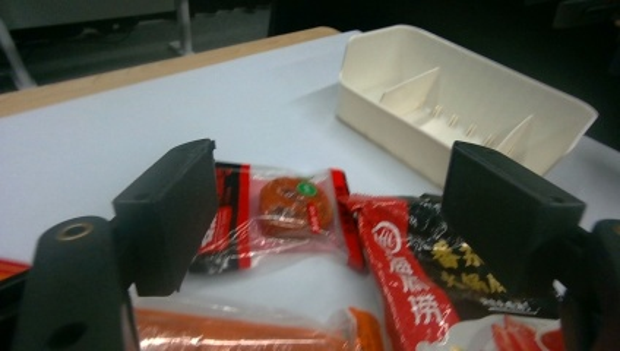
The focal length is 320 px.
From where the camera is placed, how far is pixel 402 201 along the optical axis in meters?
0.265

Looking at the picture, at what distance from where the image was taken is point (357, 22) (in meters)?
1.250

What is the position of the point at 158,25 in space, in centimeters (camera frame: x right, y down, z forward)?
(-100.0, -99.3, 208.4)

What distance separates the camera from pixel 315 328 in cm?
20.2

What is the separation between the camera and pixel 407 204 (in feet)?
0.863

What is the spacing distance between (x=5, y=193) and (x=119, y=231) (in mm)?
249

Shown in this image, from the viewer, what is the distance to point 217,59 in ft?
1.565

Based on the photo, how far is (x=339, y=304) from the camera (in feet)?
0.721

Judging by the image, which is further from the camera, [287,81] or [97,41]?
[97,41]

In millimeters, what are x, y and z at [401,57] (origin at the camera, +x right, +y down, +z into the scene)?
(123, -159, 427)

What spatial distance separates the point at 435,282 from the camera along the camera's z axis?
219 mm

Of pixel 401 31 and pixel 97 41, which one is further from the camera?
pixel 97 41

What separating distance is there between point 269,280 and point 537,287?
0.573 feet

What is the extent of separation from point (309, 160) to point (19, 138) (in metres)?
0.263

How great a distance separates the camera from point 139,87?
37.1cm

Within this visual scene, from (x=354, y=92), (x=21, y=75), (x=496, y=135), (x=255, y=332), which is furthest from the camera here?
(x=21, y=75)

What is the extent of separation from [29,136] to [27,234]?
0.117 m
